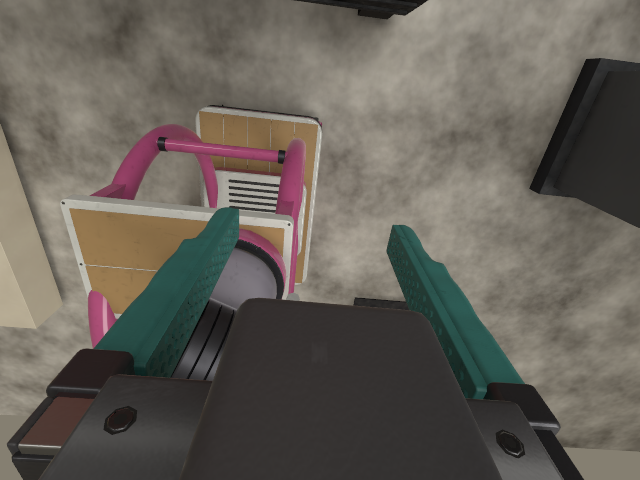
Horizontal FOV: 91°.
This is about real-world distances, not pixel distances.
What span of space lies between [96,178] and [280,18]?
3.678 ft

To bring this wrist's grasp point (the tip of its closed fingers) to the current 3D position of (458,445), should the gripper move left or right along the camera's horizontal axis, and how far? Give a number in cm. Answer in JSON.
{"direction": "right", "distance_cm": 1.7}

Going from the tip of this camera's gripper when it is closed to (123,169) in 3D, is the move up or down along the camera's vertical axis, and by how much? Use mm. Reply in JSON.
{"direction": "up", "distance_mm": 140}

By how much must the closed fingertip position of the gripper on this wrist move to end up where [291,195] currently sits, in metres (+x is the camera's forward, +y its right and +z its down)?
(0.485, -0.057, -0.088)

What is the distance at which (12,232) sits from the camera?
4.829ft

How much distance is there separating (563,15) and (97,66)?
1.87 metres

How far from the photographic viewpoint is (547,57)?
1.28 meters

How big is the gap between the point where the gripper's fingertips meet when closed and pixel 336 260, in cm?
157.2

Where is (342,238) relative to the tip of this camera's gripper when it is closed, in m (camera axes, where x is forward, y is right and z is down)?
(1.501, 0.123, -0.003)

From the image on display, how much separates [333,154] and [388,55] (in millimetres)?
454

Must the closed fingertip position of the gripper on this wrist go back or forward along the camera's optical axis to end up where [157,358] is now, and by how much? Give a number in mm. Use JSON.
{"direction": "back", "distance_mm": 88}

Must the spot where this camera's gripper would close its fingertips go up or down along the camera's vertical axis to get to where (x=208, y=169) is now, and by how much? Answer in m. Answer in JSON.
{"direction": "up", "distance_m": 0.254}

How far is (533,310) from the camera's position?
191.2cm

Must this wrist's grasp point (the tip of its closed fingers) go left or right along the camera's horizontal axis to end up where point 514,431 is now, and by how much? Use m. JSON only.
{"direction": "right", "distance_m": 0.039}

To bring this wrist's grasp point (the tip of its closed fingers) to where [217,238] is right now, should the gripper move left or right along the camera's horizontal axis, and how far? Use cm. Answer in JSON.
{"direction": "left", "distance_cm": 4.1}

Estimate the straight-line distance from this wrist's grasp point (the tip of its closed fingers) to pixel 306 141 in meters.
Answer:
1.15

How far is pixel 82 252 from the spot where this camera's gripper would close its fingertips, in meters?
0.56

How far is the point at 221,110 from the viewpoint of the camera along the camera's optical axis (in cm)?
119.4

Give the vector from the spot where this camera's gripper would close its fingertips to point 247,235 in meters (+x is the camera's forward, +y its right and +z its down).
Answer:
(0.343, -0.116, -0.002)

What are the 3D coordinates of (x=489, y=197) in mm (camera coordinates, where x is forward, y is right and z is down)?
(1567, 850, -213)
